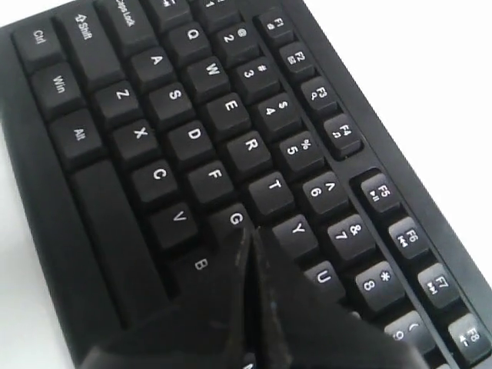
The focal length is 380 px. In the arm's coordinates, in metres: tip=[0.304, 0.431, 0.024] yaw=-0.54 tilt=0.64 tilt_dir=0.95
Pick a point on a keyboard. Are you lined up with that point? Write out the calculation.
Keyboard: pixel (192, 138)
Spot straight below the gripper: (246, 276)
Gap right in the image: about -0.023 m
Gap up in the image: about 0.052 m
Image right, in the arm's axes = (cos(yaw), sin(yaw)) = (cos(-0.54), sin(-0.54)) = (0.858, -0.514)
Image up, in the arm's axes = (-sin(yaw), cos(yaw)) = (0.514, 0.858)
Move = gap right * image right + gap up * image up = -0.023 * (0.858, -0.514) + 0.052 * (0.514, 0.858) = (0.007, 0.056) m
Goal = tip + move = (0.304, 0.431) + (0.007, 0.056) = (0.311, 0.487) m
Distance to move = sqrt(0.007^2 + 0.056^2) = 0.056 m
Lined up (within 0.02 m)? 0.056 >= 0.02, so no
